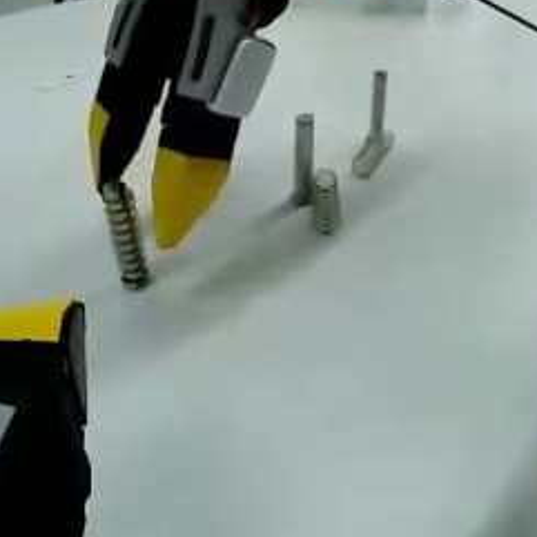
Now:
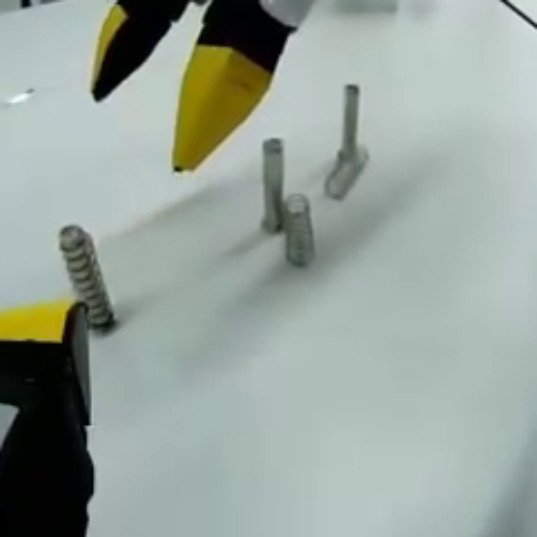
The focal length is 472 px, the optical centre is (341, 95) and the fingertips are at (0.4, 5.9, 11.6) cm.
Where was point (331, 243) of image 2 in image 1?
[357, 216]
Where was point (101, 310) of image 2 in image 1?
[136, 266]
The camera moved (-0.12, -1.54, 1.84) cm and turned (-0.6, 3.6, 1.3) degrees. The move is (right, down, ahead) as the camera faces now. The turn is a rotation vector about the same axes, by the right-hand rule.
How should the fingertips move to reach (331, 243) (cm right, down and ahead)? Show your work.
Match in image 1: (357, 216)
Lens distortion: too large to triangulate
Depth ≈ 26.5 cm
Right of the camera ≈ -0.6 cm
Down from the camera ≈ 8.6 cm
Offset = (right, down, depth) - fingertips = (-0.6, 8.6, 26.5) - (0.4, 5.9, 11.6) = (-1.0, 2.7, 14.9) cm
Is that point where the fingertips would close? no
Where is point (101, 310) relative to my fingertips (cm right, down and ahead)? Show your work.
Match in image 1: (136, 266)
Lens distortion: too large to triangulate
Depth ≈ 18.2 cm
Right of the camera ≈ -11.1 cm
Down from the camera ≈ 10.0 cm
Offset = (right, down, depth) - fingertips = (-11.1, 10.0, 18.2) - (0.4, 5.9, 11.6) = (-11.5, 4.1, 6.6) cm
Is that point where the fingertips would close? no
